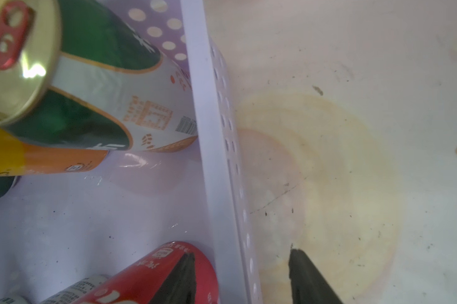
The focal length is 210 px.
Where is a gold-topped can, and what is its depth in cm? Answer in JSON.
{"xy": [59, 76], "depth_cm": 7.3}
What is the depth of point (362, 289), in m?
0.140
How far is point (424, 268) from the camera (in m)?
0.133
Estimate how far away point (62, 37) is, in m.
0.071
